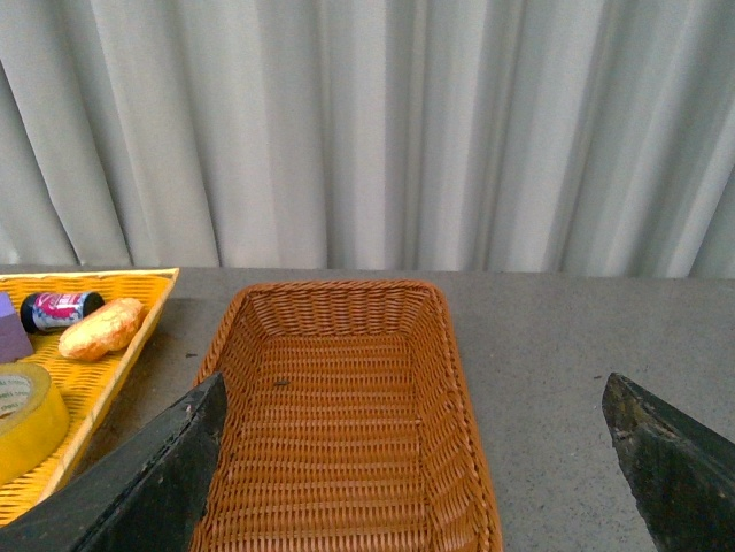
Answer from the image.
Point (x=703, y=297) appears at a camera distance of 65 cm.
Relative to the camera, point (x=15, y=389) sits at a depth of 42 cm.
The range from the camera to point (x=262, y=143) is 62 cm.
